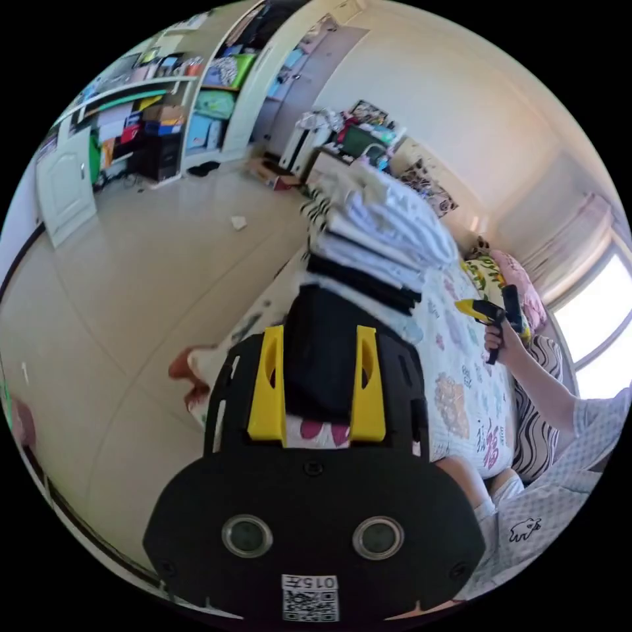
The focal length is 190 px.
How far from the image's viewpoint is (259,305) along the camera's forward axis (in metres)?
0.336

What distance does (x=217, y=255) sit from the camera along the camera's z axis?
91.8cm

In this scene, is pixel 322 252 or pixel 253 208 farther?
pixel 253 208

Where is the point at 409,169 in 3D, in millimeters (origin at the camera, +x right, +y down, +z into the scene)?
(887, -1474, 1298)

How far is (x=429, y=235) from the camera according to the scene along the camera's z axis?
32.0cm

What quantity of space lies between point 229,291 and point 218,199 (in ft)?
2.908

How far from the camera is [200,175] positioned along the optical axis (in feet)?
3.838

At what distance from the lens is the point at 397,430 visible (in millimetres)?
61

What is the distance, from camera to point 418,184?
130.6cm

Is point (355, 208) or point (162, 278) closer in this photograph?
point (355, 208)

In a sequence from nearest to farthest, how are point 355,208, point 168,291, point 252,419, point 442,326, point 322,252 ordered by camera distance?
point 252,419
point 355,208
point 322,252
point 442,326
point 168,291

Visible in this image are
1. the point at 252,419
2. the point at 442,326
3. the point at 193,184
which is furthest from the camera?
the point at 193,184

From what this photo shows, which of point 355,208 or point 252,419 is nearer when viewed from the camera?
point 252,419

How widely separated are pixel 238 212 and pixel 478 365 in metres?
1.660

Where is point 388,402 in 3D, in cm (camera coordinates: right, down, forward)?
(3.0, 3.4, 7.1)

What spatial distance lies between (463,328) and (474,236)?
191.5cm

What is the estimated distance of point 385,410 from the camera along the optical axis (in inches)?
2.70

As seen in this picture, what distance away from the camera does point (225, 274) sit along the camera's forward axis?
34.99 inches

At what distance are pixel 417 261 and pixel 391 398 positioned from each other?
404 mm

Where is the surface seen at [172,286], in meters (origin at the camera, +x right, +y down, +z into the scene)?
(-0.711, -0.173, 0.736)

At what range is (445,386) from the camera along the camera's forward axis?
0.421 m

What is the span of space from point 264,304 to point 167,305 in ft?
2.284

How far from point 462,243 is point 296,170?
6.622ft
